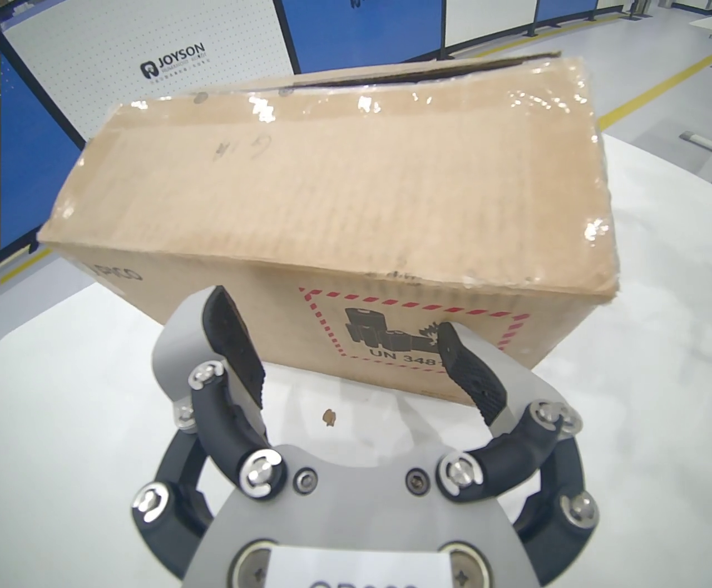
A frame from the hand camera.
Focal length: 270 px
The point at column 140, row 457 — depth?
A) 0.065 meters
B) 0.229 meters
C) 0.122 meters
B) 0.229 meters
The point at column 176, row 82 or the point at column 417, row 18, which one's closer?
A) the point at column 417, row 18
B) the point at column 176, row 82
B) the point at column 176, row 82
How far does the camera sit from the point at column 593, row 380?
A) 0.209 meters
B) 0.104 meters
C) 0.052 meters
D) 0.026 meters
A) 0.209 meters
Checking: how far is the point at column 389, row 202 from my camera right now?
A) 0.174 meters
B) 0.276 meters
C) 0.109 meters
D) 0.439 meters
C) 0.109 meters
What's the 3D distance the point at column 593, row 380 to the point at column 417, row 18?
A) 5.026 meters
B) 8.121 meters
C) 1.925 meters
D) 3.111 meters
D) 3.111 meters
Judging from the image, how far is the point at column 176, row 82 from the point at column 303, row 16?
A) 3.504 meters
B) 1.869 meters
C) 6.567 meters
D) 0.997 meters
D) 0.997 meters
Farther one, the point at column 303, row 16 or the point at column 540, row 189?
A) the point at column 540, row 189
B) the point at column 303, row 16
B) the point at column 303, row 16
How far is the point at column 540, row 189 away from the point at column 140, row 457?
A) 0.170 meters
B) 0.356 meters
B) 0.356 meters
